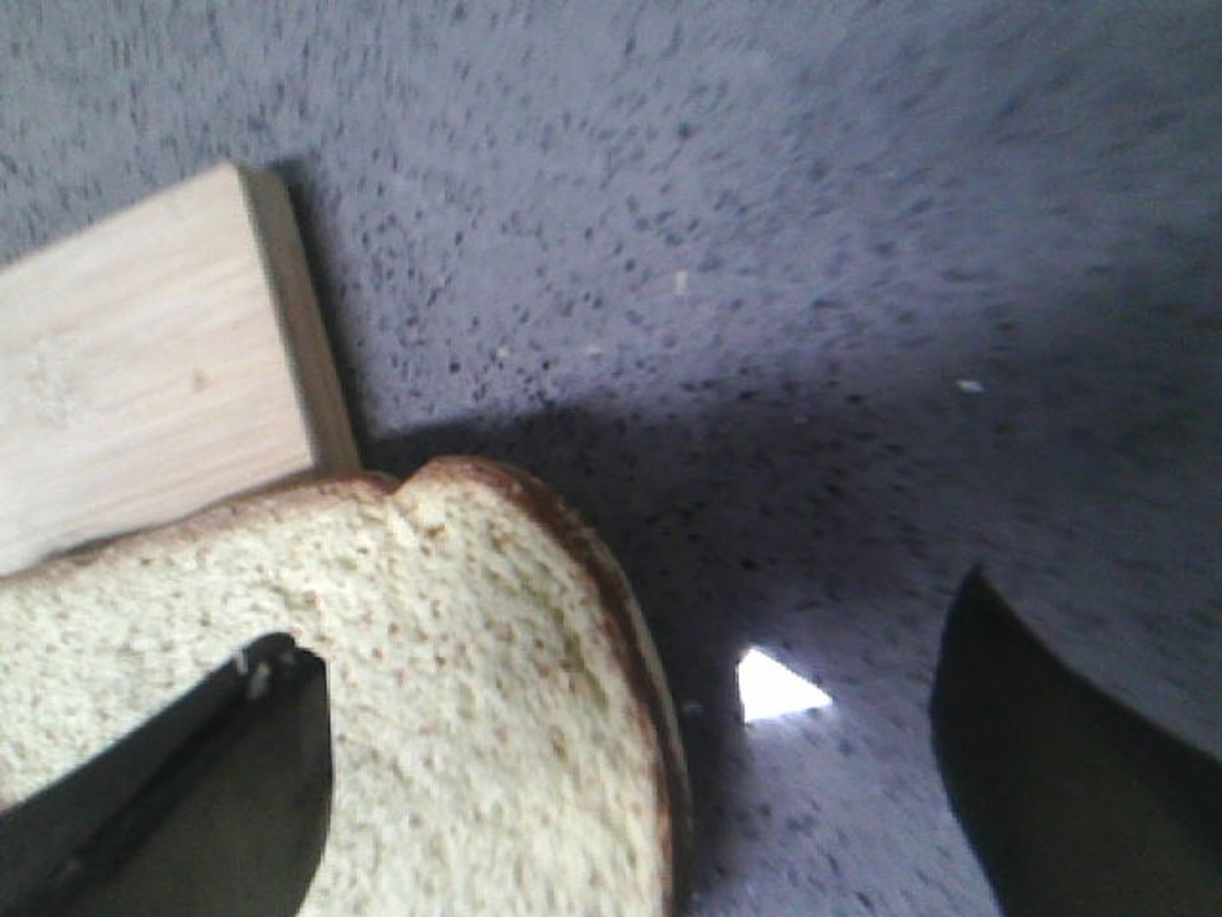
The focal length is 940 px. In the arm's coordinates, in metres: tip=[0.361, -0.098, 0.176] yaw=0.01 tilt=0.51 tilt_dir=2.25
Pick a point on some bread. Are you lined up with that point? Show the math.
Bread: pixel (510, 782)
Going straight down, the gripper lands at: (740, 613)
Gap right in the image ≈ -0.033 m
Gap up in the image ≈ -0.024 m
Image right, in the arm's axes = (cos(yaw), sin(yaw)) = (cos(0.01), sin(0.01)) = (1.000, 0.010)
Image up, in the arm's axes = (-sin(yaw), cos(yaw)) = (-0.010, 1.000)
Move = gap right × image right + gap up × image up = -0.033 × (1.000, 0.010) + (-0.024) × (-0.010, 1.000) = (-0.033, -0.024) m
New position = tip + move = (0.361, -0.098) + (-0.033, -0.024) = (0.328, -0.122) m
Length of the move = √((-0.033)² + (-0.024)²) = 0.041 m
Lined up (within 0.02 m)? 0.041 ≥ 0.02, so no
